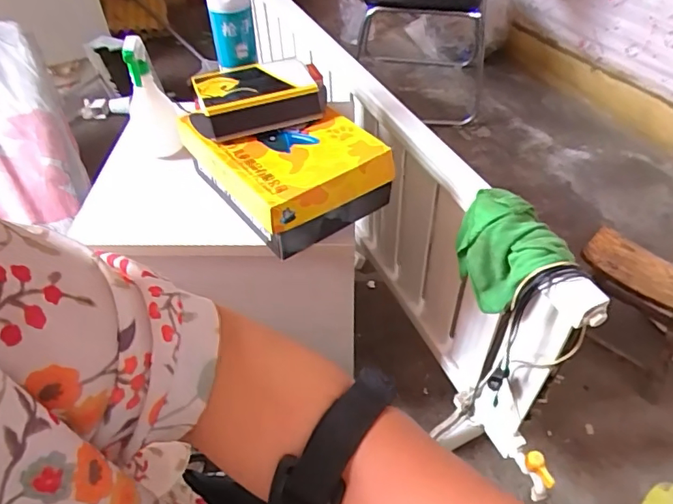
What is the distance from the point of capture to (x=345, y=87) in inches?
40.75

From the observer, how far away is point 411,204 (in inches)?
38.45

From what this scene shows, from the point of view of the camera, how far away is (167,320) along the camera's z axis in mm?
271

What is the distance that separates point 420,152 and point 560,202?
95.4cm

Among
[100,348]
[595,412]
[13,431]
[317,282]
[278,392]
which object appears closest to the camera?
[13,431]

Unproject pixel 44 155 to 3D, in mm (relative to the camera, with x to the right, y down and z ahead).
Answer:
(-569, -187, 1006)

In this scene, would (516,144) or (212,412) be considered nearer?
(212,412)

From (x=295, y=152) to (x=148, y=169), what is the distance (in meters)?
0.313

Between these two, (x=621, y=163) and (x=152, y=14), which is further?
(x=152, y=14)

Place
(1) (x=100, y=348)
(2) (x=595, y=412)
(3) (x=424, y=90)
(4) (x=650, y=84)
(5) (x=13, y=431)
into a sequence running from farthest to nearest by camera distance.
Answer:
(3) (x=424, y=90), (4) (x=650, y=84), (2) (x=595, y=412), (1) (x=100, y=348), (5) (x=13, y=431)

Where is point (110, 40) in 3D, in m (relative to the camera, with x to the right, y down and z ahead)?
(-0.733, -0.689, 1.674)

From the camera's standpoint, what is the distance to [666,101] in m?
1.731

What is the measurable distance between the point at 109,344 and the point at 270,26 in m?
1.265

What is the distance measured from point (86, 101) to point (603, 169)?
181.5 centimetres

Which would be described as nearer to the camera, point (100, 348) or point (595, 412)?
point (100, 348)

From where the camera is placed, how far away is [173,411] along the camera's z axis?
27.2 centimetres

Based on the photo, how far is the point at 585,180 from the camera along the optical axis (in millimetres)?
1671

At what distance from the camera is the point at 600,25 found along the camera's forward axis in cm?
185.2

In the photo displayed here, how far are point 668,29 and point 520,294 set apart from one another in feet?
4.958

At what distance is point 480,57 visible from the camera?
6.967 ft

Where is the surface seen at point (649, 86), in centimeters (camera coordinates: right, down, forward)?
(108.3, -57.3, 178.7)

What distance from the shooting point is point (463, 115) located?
185.5 cm

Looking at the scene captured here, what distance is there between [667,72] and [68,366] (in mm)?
2042
